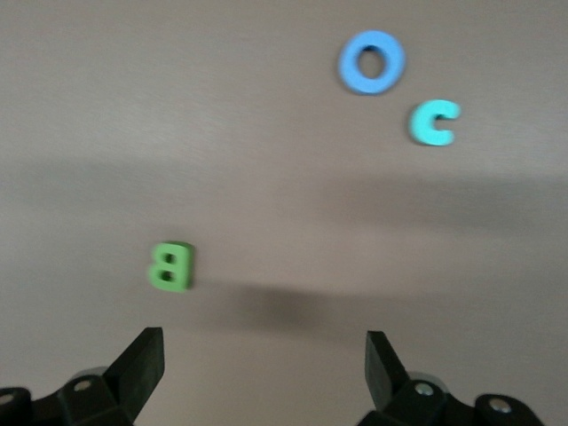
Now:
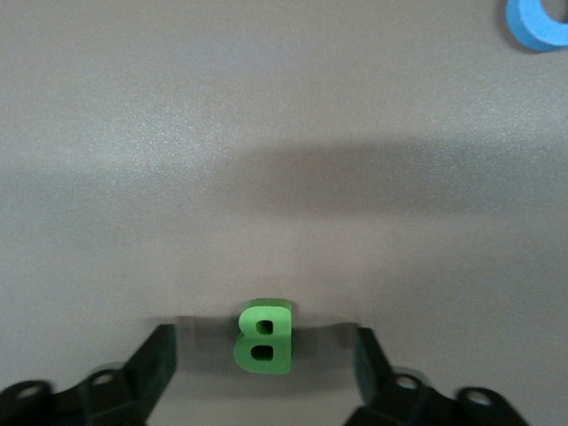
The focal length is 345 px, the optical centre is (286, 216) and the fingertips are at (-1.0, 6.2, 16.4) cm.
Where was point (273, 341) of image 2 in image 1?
[175, 269]
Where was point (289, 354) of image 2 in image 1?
[185, 279]
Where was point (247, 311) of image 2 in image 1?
[157, 245]
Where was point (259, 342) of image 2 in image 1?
[165, 268]
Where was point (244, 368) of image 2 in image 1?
[154, 285]
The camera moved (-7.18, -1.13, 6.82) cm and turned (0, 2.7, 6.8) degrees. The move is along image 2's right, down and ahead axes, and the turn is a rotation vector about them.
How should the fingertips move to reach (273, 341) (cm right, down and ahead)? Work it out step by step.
Same point in image 1: (175, 269)
Lens distortion: small
Corrected for the turn = (175, 269) rotated by (0, -2.7, -6.8) degrees = (164, 284)
Disparity in x = 164 - 273 = -109 px
Pixels from centre = 164 - 286 = -122 px
Depth = (focal length · move right - pixels from centre · move ahead) / disparity = (345 · (-7.18) - (-122) · 6.82) / (-109) = (-2477.1 - (-832.04)) / (-109) = -1645.06 / (-109) = 15.1 cm
Right of the camera = (x - centre x) · depth / focal length = (273 - 286) · 15.1 / 345 = -0.6 cm
Down from the camera = (y - centre y) · depth / focal length = (341 - 216) · 15.1 / 345 = 5.5 cm
From the fingertips = (right, down, depth) - fingertips = (-0.6, 5.5, 15.1) - (-1.0, 6.2, 16.4) = (0.4, -0.7, -1.3) cm
Is that point where the fingertips would close? yes
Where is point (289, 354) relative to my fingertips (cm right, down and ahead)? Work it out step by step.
Same point in image 1: (185, 279)
Lens distortion: small
Corrected for the turn = (185, 279) rotated by (0, -2.7, -6.8) degrees = (175, 293)
Disparity in x = 175 - 289 = -114 px
Pixels from centre = 175 - 286 = -111 px
Depth = (focal length · move right - pixels from centre · move ahead) / disparity = (345 · (-7.18) - (-111) · 6.82) / (-114) = (-2477.1 - (-757.02)) / (-114) = -1720.08 / (-114) = 15.1 cm
Right of the camera = (x - centre x) · depth / focal length = (289 - 286) · 15.1 / 345 = 0.1 cm
Down from the camera = (y - centre y) · depth / focal length = (354 - 216) · 15.1 / 345 = 6.0 cm
From the fingertips = (right, down, depth) - fingertips = (0.1, 6.0, 15.1) - (-1.0, 6.2, 16.4) = (1.1, -0.2, -1.3) cm
Is that point where the fingertips would close? yes
